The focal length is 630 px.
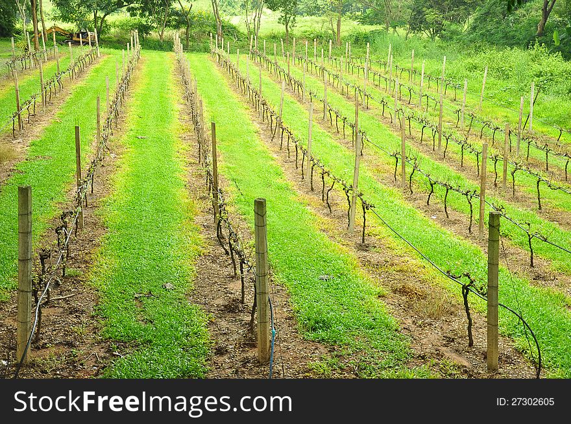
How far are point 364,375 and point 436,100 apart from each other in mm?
18800

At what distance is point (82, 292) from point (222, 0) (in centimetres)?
6552

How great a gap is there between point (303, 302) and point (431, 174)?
788 cm

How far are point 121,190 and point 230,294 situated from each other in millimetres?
4980

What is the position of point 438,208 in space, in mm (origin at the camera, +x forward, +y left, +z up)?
(12047, -2919, 68)

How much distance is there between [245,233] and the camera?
9984 mm

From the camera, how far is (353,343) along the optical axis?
6.60 metres

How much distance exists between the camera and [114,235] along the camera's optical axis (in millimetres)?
9609

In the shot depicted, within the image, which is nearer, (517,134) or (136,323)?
(136,323)

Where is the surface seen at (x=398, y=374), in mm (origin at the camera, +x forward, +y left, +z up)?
(5965, -1065, -1537)

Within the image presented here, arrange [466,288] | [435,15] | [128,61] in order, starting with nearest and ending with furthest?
1. [466,288]
2. [128,61]
3. [435,15]

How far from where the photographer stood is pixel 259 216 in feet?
18.1

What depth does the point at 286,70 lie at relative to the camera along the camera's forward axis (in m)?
29.3

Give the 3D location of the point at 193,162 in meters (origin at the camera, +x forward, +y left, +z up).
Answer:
(14.22, 2.07, 1.12)

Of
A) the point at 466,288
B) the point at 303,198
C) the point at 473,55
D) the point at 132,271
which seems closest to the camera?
the point at 466,288

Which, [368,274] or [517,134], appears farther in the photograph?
[517,134]

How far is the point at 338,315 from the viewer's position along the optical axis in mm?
7199

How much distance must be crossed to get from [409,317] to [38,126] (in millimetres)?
12518

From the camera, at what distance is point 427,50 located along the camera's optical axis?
36531 mm

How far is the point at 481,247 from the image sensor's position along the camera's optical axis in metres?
9.92

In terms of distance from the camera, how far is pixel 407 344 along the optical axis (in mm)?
6578

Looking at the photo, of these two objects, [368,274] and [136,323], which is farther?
[368,274]

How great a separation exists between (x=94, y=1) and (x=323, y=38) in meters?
15.0
